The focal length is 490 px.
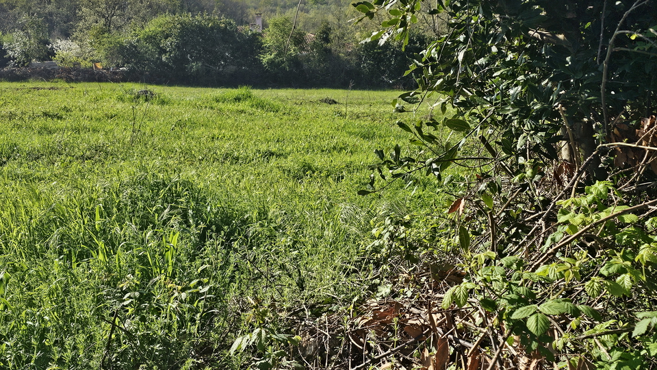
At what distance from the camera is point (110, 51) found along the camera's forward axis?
92.1 ft

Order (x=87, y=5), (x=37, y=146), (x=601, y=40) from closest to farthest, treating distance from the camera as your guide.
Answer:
(x=601, y=40) → (x=37, y=146) → (x=87, y=5)

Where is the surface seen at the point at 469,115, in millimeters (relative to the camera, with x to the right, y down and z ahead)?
(702, -345, 2447)

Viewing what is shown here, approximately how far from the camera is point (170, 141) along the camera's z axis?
7414 mm

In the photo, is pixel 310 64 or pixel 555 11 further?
pixel 310 64

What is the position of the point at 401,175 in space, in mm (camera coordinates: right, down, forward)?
(323, -44, 2182)

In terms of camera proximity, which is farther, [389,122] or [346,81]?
[346,81]

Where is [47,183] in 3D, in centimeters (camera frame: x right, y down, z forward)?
(-278, -2, 488)

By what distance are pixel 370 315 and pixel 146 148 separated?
17.4 ft

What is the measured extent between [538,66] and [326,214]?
2273 millimetres

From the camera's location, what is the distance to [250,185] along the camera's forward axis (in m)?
4.93

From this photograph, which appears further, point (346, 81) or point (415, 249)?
point (346, 81)

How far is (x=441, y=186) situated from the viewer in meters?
4.41

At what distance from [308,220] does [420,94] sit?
1.71 metres

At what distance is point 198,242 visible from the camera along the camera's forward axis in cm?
348

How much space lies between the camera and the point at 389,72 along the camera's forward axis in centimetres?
2850

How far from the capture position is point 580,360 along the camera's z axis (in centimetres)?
147

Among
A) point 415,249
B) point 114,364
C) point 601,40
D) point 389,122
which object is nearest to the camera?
point 601,40

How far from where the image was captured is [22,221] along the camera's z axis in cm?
376

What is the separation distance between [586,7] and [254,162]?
4.68 m

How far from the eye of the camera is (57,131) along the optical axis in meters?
8.01

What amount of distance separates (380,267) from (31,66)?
31263mm

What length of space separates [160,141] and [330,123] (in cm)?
378
